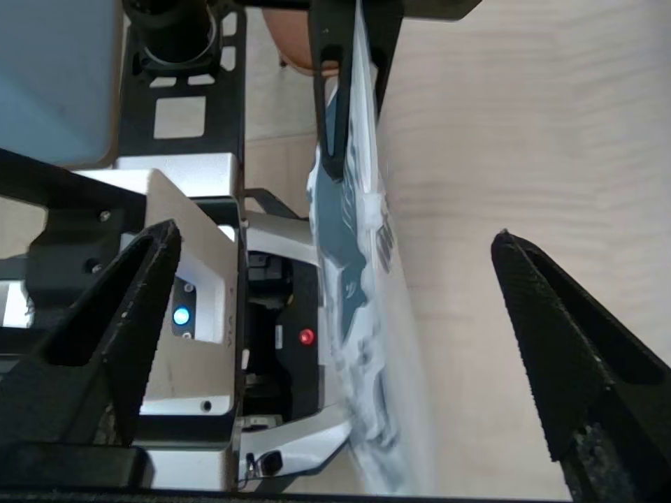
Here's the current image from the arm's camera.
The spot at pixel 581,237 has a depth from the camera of 0.31 m.
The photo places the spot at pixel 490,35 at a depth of 0.37 m.
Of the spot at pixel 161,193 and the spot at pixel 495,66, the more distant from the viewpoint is the spot at pixel 495,66.
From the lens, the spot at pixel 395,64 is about 0.37 m away.
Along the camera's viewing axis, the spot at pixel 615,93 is 0.34 m out.
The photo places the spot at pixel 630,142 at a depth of 0.33 m.
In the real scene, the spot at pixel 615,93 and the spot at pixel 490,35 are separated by 0.10 m, point to point.
